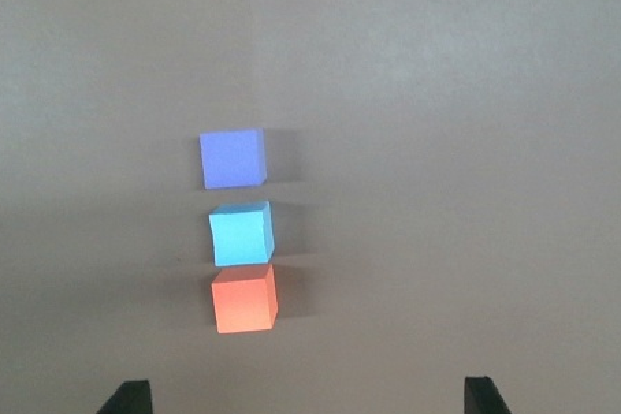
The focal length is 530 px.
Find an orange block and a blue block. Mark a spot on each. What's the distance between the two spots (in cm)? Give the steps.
Orange block: at (245, 288), depth ≈ 59.8 cm
Blue block: at (241, 227), depth ≈ 58.6 cm
Offset in the image plane ≈ 7.0 cm
Depth offset = 59.8 - 58.6 = 1.2 cm
Straight-line distance = √(offset in the image plane² + depth offset²) = √(7.0² + 1.2²) = 7.1 cm
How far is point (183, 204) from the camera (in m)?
0.640
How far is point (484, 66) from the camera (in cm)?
60.9
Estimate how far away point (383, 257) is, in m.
0.651
